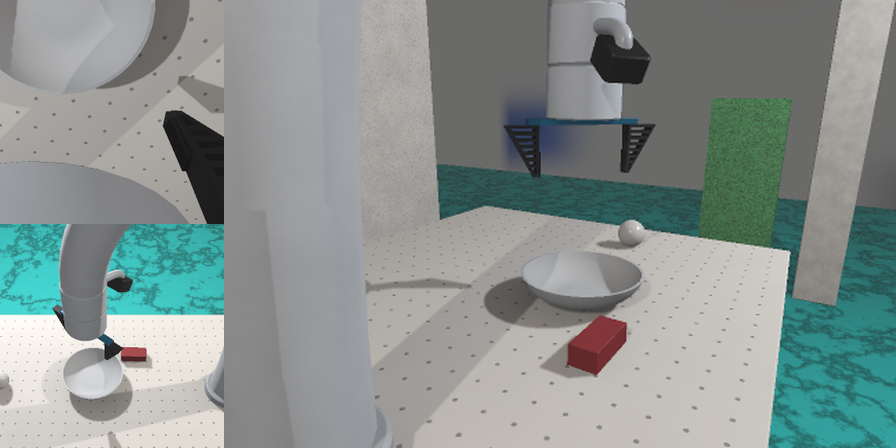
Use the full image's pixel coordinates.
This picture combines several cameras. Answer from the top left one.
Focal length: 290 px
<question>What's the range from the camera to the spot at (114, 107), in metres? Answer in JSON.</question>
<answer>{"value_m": 0.292}</answer>
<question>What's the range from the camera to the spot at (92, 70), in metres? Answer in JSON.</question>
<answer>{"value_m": 0.240}</answer>
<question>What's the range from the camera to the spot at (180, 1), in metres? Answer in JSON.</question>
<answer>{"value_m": 0.233}</answer>
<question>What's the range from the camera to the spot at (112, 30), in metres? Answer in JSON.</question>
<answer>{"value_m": 0.231}</answer>
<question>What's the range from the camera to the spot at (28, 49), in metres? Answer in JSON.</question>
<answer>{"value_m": 0.231}</answer>
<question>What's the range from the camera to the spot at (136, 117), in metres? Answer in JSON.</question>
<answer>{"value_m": 0.302}</answer>
